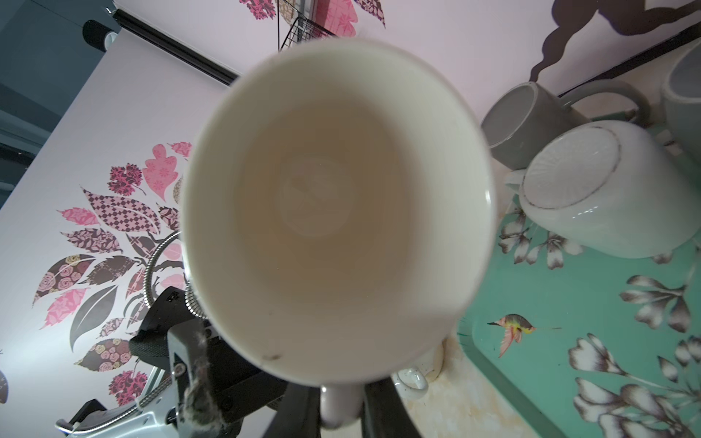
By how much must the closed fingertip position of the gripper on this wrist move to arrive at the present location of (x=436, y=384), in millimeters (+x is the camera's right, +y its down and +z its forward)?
(141, 188, 268)

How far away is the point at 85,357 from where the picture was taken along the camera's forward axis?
2.037 feet

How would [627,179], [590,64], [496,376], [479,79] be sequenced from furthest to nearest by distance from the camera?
[479,79]
[590,64]
[496,376]
[627,179]

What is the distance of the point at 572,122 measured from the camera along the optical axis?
0.811ft

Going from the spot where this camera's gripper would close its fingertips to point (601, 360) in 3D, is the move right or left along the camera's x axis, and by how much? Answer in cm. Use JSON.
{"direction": "right", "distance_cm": 22.3}

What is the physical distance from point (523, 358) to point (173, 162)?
2.823 feet

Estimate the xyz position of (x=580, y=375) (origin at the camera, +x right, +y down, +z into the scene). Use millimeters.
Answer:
(214, 137, 220)

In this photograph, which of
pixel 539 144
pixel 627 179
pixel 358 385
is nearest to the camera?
pixel 358 385

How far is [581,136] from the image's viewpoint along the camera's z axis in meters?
0.21

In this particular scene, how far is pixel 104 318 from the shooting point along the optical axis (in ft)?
2.09

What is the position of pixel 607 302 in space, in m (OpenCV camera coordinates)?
(0.242, 0.078, 0.223)

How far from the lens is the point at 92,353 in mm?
625

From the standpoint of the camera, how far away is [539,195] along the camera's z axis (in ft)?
0.74

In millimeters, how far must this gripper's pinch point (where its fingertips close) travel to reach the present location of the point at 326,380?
35

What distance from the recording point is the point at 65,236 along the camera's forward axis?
630mm

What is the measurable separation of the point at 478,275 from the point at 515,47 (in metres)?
0.45

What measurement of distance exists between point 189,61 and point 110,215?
17.90 inches

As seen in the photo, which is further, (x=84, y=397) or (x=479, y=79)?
(x=84, y=397)

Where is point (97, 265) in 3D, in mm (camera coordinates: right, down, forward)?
(-640, 135, 644)

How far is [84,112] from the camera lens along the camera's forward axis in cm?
66.3

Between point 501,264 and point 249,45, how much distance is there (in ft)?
2.25

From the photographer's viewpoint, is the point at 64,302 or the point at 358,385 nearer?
the point at 358,385

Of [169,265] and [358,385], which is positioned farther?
[169,265]

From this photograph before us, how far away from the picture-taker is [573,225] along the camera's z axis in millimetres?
201

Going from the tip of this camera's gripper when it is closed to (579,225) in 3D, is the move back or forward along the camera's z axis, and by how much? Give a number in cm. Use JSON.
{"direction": "forward", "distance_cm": 10.2}

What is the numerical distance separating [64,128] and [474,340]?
3.393 feet

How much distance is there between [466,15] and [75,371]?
1.10 meters
